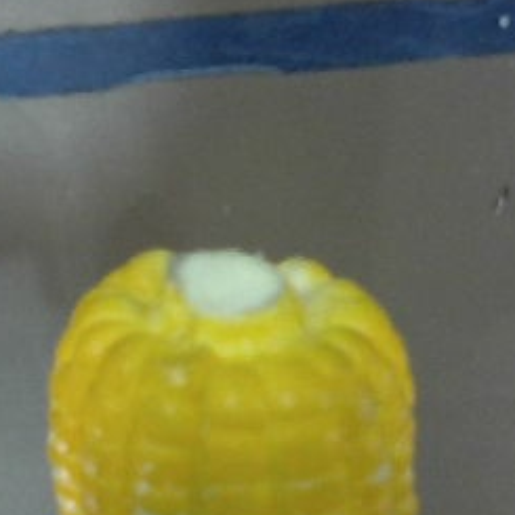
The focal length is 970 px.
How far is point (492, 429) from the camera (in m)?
0.176
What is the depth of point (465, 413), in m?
0.175
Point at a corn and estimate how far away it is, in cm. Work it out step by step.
Location: (234, 389)
Endpoints: (53, 480), (413, 480)
Size in pixels = 413 − 53 = 360 px
Physical size ≈ 4.5 cm
Depth = focal length × physical size / size in pixels = 970 × 4.5 / 360 = 12.1 cm
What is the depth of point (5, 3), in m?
0.145
